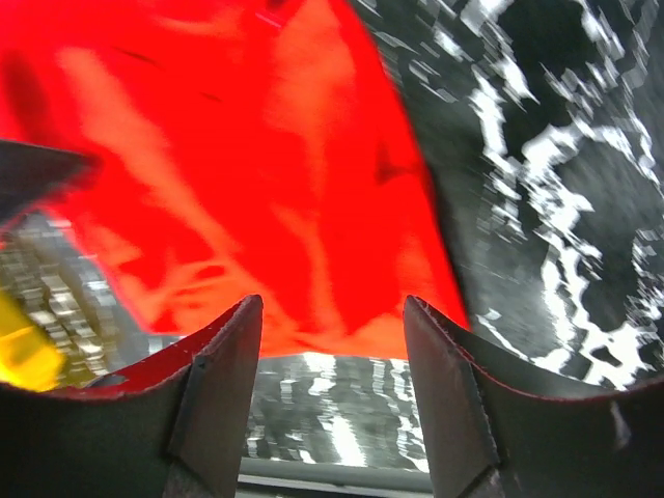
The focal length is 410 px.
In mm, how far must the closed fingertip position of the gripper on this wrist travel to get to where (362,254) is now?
107

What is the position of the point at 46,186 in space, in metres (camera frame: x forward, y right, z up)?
(0.266, -0.192, 0.044)

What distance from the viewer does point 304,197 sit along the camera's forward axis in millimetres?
251

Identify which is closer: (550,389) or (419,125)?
(550,389)

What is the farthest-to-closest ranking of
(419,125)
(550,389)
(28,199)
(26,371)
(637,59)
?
1. (26,371)
2. (28,199)
3. (419,125)
4. (637,59)
5. (550,389)

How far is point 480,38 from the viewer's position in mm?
201

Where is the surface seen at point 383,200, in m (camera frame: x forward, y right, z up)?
(0.241, 0.028, 0.031)

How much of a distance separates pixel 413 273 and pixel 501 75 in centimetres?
11.7

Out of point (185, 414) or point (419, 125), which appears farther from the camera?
point (419, 125)

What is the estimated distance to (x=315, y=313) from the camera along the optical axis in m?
0.272

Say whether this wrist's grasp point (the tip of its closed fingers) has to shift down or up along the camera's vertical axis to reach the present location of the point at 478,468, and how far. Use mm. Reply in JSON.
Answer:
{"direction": "down", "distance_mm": 20}

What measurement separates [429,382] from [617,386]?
0.178 metres

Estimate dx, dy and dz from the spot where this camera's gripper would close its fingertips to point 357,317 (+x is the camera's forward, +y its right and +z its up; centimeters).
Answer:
(11.8, 1.6, -2.3)

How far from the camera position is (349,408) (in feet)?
1.027

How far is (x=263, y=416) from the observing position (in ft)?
1.171

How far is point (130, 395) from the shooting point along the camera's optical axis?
0.061m

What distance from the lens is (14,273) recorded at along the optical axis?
1.489 ft

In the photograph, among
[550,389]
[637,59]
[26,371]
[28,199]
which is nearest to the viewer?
[550,389]

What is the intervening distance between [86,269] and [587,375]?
1.399 ft

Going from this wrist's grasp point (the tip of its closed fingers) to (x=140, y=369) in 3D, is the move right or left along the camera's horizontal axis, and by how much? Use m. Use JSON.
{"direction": "left", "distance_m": 0.039}

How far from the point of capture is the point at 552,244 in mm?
217

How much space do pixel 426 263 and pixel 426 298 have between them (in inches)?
0.88

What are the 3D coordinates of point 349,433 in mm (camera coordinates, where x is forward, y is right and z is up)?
(321, 10, -143)

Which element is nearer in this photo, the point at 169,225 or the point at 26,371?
the point at 169,225

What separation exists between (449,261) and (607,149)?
3.84 inches

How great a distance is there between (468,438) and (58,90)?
32.3 cm

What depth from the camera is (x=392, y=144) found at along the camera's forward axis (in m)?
0.231
